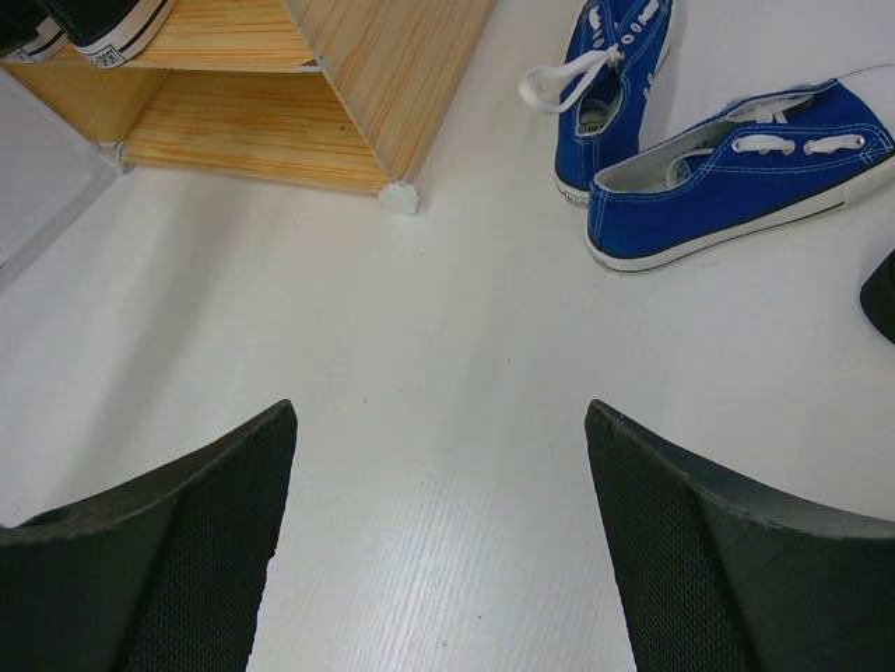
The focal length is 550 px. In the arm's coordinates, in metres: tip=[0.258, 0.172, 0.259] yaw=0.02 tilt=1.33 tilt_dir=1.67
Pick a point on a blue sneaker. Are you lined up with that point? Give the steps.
Blue sneaker: pixel (785, 157)
Where the gripper would land, going straight down: (552, 525)
Offset right in the picture ≈ 0.183 m
Offset up in the picture ≈ 0.222 m
Picture right, in the arm's axes = (cos(yaw), sin(yaw)) = (cos(0.02), sin(0.02)) = (1.000, 0.020)
Picture up, in the arm's axes = (-sin(yaw), cos(yaw)) = (-0.020, 1.000)
Move = offset right × picture right + offset up × picture up = 0.183 × (1.000, 0.020) + 0.222 × (-0.020, 1.000) = (0.179, 0.226) m
New position = tip + move = (0.258, 0.172) + (0.179, 0.226) = (0.437, 0.398) m
Distance to move = √(0.179² + 0.226²) = 0.288 m
Lined up (within 0.02 m)? 0.288 ≥ 0.02, so no
